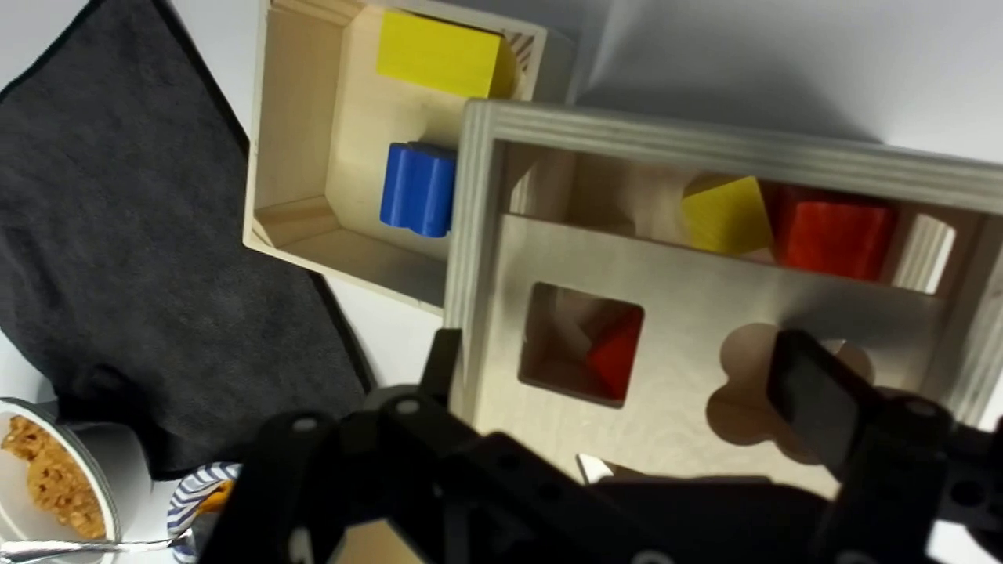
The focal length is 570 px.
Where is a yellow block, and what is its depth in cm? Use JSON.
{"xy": [729, 215], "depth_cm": 23.8}
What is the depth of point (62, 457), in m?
0.432
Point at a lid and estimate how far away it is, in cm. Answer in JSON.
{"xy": [674, 328], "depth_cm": 17.4}
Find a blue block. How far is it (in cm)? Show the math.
Location: (415, 193)
Edges: (413, 231), (425, 144)
Size in pixels = sqrt((425 - 413)^2 + (231 - 144)^2) = 88 px
Real size: about 4.5 cm
Distance = focal length * real size / size in pixels = 570 * 4.5 / 88 = 29.1 cm
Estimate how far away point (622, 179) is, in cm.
28.0
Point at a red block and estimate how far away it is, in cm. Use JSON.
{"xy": [838, 235], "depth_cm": 20.1}
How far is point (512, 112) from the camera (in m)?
0.158
